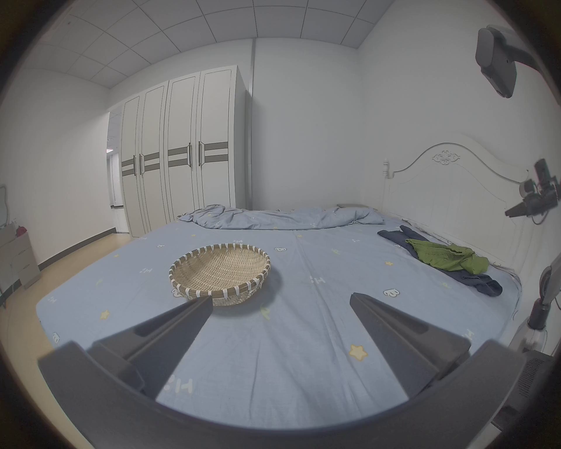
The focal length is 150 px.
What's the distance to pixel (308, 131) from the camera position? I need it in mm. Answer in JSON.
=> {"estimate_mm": 1683}
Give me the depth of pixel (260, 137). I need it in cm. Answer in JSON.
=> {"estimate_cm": 168.9}
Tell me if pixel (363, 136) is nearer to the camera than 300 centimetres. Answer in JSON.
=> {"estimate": true}
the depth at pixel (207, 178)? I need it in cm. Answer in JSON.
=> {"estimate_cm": 133.4}
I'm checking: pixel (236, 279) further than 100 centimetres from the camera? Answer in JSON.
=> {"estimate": false}
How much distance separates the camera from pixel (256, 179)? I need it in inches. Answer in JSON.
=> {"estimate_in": 72.4}
